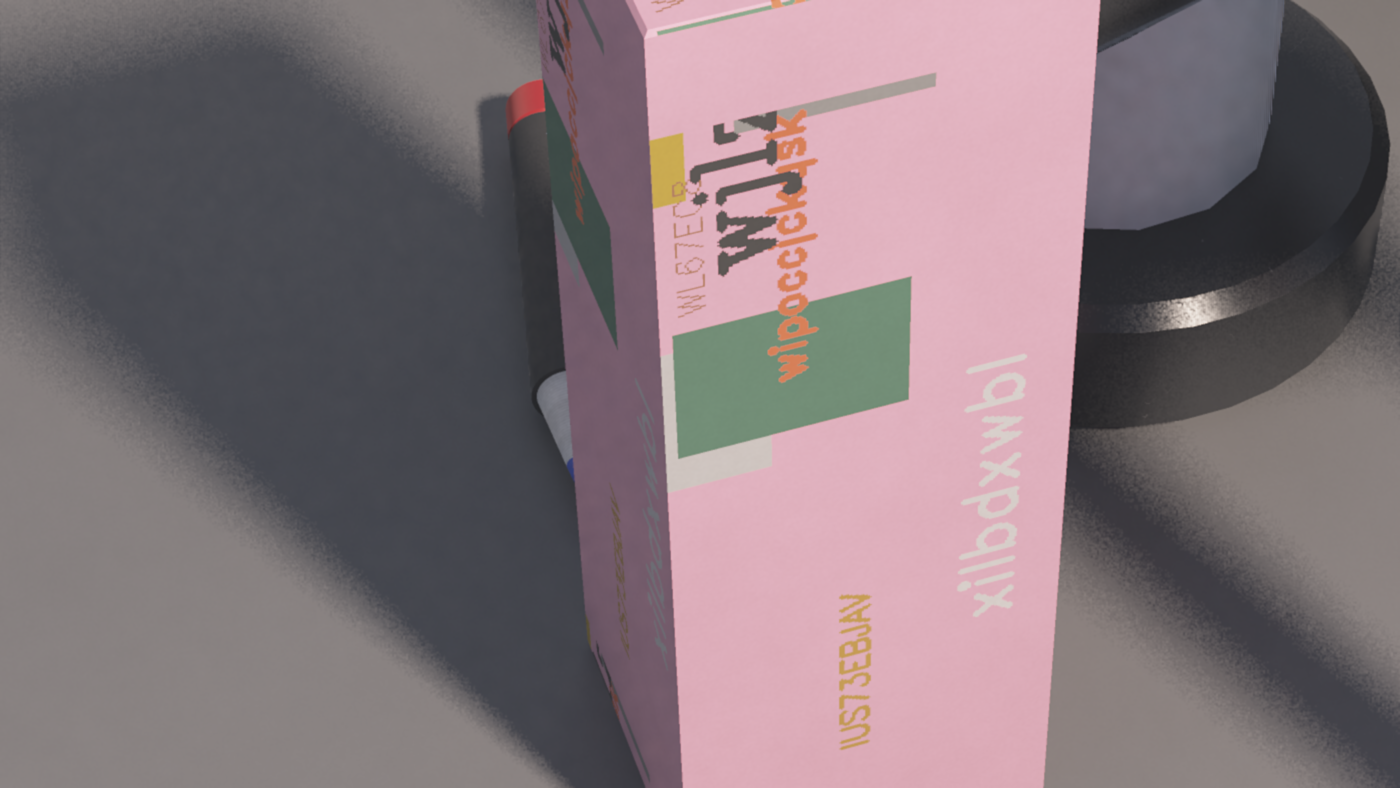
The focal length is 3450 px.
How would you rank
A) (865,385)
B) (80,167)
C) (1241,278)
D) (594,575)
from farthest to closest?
(80,167)
(1241,278)
(594,575)
(865,385)

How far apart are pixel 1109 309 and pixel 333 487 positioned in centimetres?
16.0

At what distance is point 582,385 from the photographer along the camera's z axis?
601 mm

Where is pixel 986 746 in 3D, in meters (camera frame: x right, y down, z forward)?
(0.052, 0.064, 0.622)

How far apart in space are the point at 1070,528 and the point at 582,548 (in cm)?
10.4

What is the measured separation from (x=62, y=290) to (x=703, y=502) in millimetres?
237

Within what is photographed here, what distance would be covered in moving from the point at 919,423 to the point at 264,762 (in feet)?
0.542

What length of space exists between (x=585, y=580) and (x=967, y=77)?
18.0cm

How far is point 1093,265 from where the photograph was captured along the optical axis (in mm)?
687

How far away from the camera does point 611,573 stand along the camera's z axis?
62.1 centimetres

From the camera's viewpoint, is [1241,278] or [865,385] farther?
[1241,278]

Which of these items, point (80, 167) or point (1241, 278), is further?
point (80, 167)

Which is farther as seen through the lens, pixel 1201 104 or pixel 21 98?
pixel 21 98

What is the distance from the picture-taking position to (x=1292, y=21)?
737 millimetres

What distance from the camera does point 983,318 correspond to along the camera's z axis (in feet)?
1.777

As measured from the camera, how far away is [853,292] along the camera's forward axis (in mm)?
528

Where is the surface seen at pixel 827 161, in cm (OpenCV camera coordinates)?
(1.9, -3.4, 50.7)

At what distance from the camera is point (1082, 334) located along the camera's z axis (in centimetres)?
68.0

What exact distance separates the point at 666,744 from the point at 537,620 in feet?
0.237

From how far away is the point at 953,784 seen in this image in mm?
627

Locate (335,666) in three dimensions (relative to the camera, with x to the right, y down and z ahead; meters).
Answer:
(-0.070, 0.053, 0.667)

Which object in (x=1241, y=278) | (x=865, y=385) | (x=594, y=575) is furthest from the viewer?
(x=1241, y=278)

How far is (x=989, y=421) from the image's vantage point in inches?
22.02
